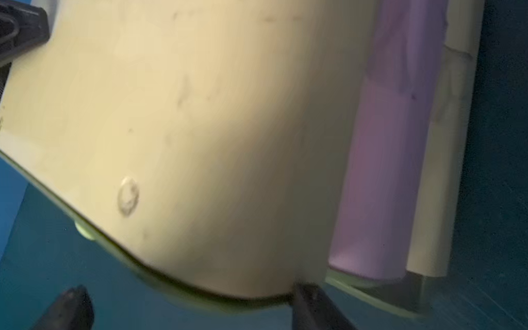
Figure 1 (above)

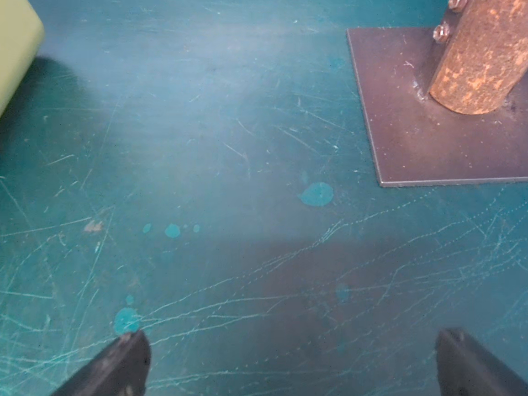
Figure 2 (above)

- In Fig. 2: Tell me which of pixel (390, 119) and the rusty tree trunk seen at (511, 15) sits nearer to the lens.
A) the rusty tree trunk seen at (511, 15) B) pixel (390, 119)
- A)
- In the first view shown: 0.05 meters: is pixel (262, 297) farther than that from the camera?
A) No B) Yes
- B)
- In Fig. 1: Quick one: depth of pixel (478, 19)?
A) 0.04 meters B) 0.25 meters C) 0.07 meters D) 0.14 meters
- B)
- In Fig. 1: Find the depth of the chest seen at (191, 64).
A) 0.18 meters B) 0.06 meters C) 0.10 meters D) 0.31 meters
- C)
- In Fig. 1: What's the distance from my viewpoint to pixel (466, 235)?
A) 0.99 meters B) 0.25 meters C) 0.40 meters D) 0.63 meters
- B)
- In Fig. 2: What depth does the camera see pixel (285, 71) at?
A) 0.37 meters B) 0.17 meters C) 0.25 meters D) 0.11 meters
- C)
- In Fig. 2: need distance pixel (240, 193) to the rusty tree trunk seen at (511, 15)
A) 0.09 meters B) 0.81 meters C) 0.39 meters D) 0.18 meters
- D)
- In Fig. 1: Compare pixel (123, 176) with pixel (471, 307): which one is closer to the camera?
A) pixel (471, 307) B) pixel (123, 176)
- B)
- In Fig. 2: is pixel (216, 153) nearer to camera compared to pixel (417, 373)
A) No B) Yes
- A)
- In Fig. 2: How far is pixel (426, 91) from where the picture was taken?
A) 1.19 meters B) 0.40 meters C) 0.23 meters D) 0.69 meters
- C)
